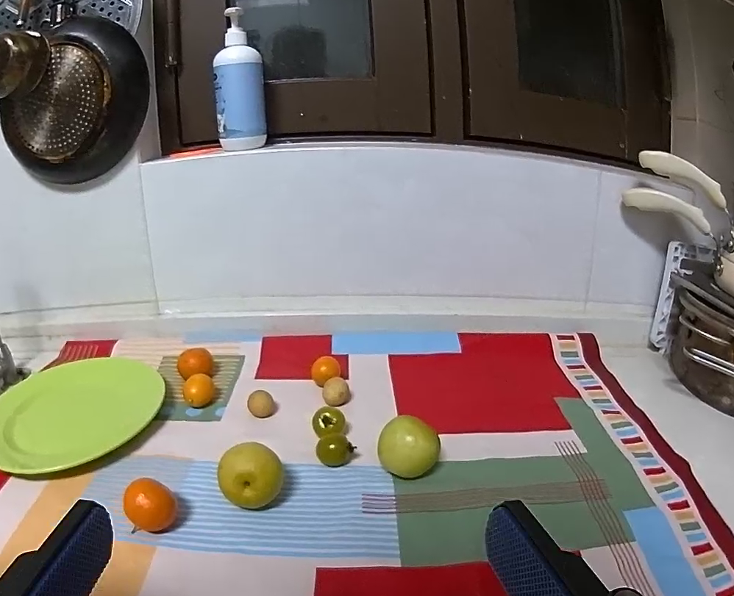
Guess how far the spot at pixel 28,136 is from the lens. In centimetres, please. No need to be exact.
43 centimetres
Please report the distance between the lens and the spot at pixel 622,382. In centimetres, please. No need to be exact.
50 centimetres
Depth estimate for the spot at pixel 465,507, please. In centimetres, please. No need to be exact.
31 centimetres
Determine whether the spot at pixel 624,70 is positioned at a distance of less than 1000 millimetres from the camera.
yes
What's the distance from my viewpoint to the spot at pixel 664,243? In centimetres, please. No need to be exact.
57 centimetres
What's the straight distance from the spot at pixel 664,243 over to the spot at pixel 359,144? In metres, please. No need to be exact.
0.46 metres
